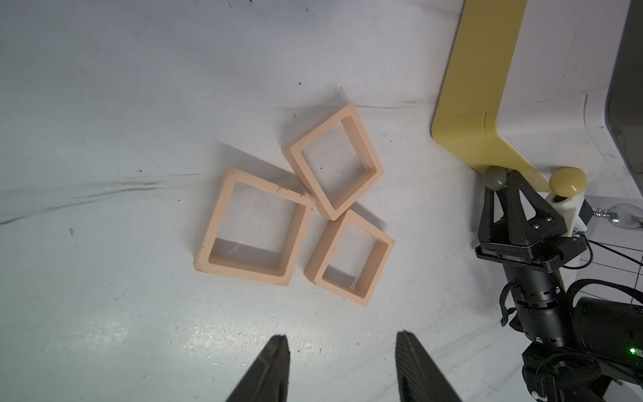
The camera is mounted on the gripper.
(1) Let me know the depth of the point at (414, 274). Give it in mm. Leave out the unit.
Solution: 307
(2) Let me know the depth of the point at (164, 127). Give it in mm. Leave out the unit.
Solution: 167
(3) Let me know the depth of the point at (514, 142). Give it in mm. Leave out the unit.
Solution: 223
